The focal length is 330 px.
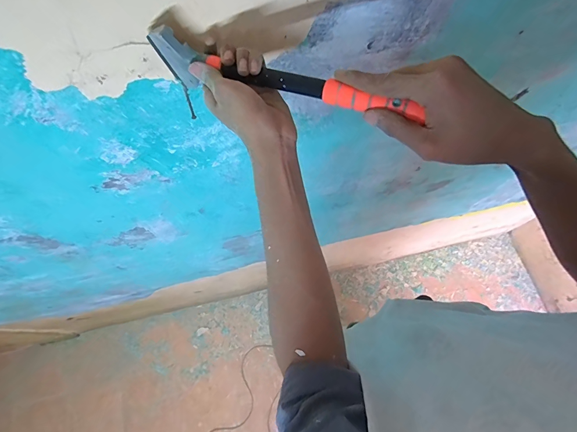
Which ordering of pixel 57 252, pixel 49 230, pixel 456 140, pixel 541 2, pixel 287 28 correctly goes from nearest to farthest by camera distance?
pixel 456 140, pixel 287 28, pixel 541 2, pixel 49 230, pixel 57 252

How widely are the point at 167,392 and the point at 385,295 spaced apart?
1.371 metres

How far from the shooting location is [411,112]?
0.295m

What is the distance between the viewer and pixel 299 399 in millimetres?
298

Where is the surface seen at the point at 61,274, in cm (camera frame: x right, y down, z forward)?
(-67.8, 17.7, 98.4)

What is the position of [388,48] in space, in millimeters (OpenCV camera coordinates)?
(145, -243, 476)

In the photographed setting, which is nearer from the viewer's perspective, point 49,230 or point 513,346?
point 513,346

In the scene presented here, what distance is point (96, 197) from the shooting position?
25.66 inches

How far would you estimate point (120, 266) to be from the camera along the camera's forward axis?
1038 millimetres

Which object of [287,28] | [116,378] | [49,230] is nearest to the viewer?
[287,28]

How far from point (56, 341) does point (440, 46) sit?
231.5 cm

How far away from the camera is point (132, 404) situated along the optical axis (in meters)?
1.827

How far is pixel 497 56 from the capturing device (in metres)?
0.552

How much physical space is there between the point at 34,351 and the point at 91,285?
3.899 feet

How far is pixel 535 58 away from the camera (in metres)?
0.580

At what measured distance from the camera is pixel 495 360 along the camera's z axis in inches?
11.04

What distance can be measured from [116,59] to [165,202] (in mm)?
389

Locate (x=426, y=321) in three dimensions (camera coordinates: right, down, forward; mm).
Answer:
(176, 136, 420)

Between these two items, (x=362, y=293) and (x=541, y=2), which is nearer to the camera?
(x=541, y=2)

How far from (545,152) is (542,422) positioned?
203 mm

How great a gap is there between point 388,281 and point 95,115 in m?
1.922

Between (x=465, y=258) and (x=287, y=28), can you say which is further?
(x=465, y=258)

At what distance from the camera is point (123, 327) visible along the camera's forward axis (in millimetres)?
1899
